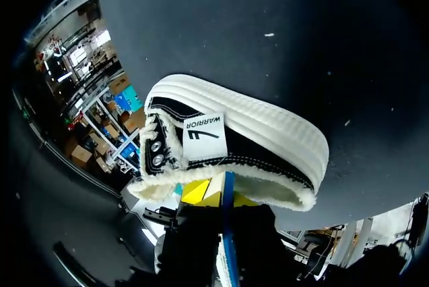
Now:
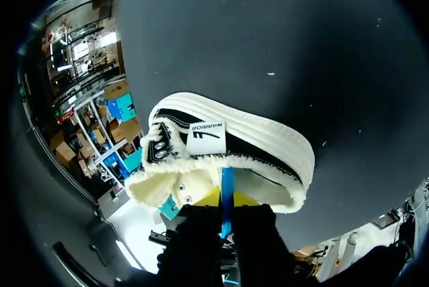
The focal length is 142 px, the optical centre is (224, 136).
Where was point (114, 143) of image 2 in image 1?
[129, 134]
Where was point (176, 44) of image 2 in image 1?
[157, 27]
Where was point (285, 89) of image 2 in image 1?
[291, 56]
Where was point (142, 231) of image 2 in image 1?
hidden
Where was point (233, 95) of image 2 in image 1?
[228, 70]
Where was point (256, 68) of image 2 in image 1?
[249, 34]
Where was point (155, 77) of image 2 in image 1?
[148, 64]
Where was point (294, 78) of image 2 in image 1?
[301, 41]
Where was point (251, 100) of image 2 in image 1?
[251, 74]
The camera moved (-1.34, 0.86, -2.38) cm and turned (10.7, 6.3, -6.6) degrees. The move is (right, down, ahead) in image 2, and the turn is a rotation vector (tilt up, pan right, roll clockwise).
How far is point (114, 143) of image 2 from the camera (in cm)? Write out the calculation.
Same point in image 1: (129, 134)
Lens distortion: too large to triangulate
Estimated depth: about 236.0 cm
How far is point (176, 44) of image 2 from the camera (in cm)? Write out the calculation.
Same point in image 1: (157, 27)
Lens distortion: too large to triangulate
Estimated depth: about 15.8 cm
